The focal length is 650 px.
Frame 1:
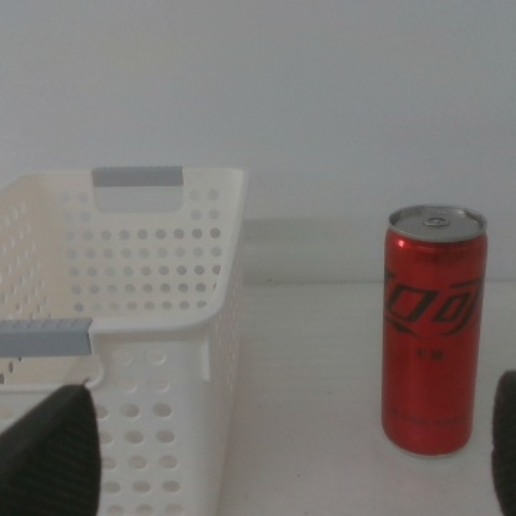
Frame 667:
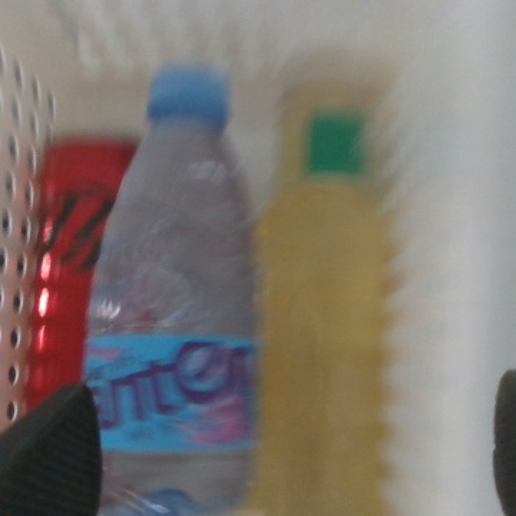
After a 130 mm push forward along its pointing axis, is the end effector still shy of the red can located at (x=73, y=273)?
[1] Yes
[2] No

1

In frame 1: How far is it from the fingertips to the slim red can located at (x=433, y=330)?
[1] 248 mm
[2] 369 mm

1

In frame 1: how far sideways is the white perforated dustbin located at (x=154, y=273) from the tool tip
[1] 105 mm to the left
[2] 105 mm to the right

1

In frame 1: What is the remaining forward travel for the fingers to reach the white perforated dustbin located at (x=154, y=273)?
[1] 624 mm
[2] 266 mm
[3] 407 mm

3

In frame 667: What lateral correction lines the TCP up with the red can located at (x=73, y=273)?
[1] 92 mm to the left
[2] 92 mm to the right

1

